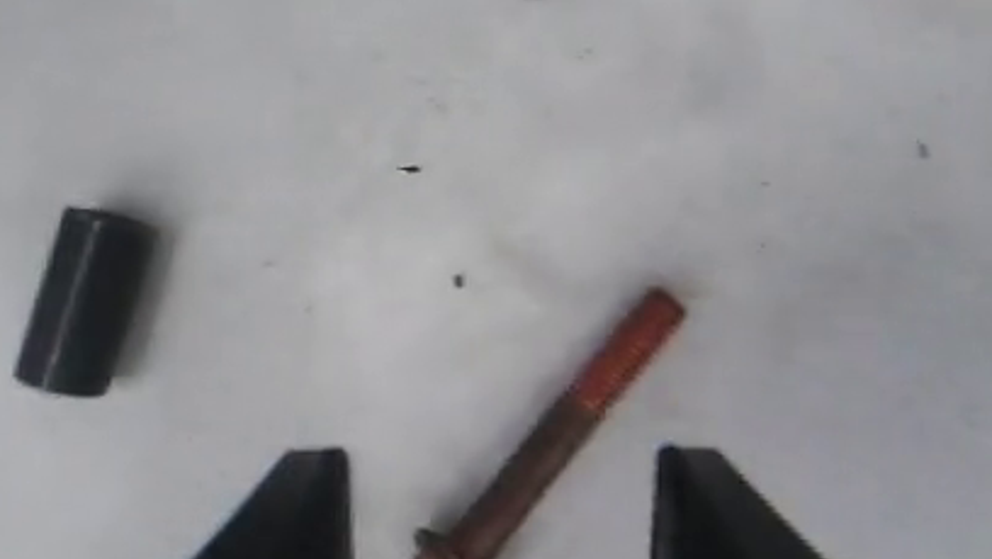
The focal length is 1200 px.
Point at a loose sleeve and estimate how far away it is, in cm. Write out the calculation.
Position in the image: (83, 300)
Edge pixels: (57, 393), (116, 212)
Size in the image = sqrt((116 - 57)^2 + (393 - 212)^2) = 190 px
Real size: about 3.4 cm
Distance from the camera = focal length * real size / size in the image = 1200 * 3.4 / 190 = 21.5 cm
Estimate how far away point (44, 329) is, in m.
0.219
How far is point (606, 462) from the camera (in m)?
0.233
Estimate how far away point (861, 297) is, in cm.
23.2
